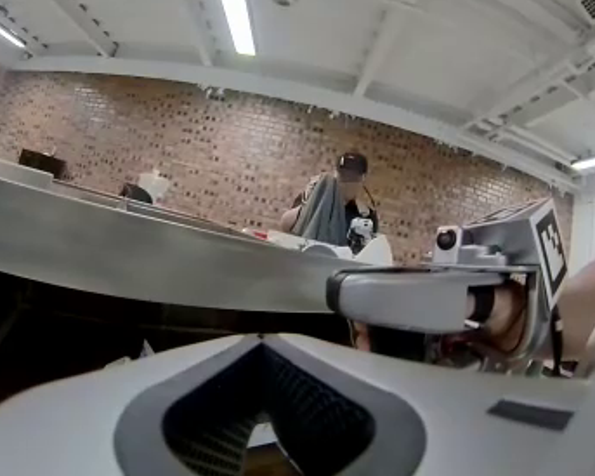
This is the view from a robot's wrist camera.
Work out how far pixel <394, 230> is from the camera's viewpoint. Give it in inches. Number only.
98.6
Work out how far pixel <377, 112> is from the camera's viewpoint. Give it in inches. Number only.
98.3
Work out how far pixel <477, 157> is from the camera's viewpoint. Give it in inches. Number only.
102.5
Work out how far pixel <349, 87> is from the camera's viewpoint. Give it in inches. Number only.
97.6
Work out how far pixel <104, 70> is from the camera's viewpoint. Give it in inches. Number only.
85.5
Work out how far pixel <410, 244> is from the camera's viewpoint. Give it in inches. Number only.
99.0
